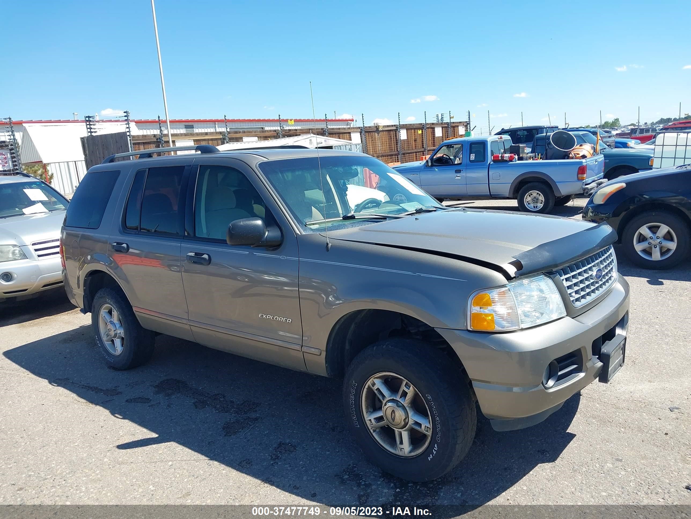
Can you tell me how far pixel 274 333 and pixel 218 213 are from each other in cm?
109

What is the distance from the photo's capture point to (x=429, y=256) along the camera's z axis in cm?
297

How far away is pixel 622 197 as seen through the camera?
23.7 feet

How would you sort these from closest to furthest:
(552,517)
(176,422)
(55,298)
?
(552,517) → (176,422) → (55,298)

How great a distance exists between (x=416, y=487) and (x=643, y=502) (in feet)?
3.80

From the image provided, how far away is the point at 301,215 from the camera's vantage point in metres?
3.73

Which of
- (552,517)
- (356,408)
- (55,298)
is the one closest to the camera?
(552,517)

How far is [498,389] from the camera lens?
2709 millimetres

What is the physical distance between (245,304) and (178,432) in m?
1.06

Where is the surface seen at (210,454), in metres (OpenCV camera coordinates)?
(-0.89, 1.29, 3.58)

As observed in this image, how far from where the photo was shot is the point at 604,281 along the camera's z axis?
134 inches

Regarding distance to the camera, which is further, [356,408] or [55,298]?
[55,298]

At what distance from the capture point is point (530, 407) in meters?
2.73

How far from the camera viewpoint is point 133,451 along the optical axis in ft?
12.2

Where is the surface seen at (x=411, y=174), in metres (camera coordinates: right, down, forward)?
(1.68, -2.18, 13.89)

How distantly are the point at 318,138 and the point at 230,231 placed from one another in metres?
12.9

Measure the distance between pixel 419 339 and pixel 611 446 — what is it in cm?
136

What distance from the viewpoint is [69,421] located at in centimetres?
422

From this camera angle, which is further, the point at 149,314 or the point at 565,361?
the point at 149,314

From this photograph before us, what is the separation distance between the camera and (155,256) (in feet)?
14.6

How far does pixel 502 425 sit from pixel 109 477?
2.42 meters

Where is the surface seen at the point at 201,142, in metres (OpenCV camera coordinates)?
(-6.05, -4.91, 22.77)

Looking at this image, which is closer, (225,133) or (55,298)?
(55,298)
